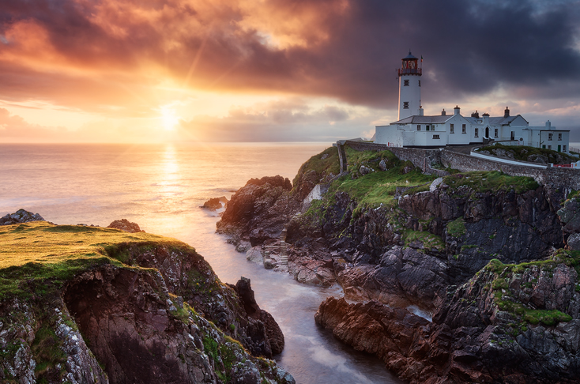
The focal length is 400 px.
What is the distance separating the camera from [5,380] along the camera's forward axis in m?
11.9

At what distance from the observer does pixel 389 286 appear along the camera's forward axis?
36827mm

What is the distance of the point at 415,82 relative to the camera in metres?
74.8

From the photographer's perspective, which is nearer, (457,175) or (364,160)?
(457,175)

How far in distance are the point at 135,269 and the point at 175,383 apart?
463cm

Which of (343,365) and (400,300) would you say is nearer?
(343,365)

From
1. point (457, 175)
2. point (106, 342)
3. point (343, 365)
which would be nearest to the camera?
point (106, 342)

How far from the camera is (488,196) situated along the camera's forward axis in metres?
39.9

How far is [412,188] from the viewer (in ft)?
154

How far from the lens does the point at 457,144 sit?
215 ft

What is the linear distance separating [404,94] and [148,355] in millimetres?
70338

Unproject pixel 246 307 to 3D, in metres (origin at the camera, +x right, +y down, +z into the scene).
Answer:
(-3.19, 8.70, 30.35)

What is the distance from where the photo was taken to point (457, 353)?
25236mm

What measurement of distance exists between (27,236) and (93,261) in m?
11.1

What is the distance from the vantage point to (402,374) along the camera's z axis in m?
26.4

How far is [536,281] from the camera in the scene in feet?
85.9

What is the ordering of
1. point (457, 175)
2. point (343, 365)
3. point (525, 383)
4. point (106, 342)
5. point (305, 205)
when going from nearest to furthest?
point (106, 342) < point (525, 383) < point (343, 365) < point (457, 175) < point (305, 205)

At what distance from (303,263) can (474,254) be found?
1932 centimetres

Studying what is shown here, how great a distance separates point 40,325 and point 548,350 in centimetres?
2637

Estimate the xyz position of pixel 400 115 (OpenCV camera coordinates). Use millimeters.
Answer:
(21270, -14635, 76511)

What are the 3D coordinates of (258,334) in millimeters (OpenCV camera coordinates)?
(-2099, 9778, 27619)

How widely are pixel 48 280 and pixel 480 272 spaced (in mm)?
26927
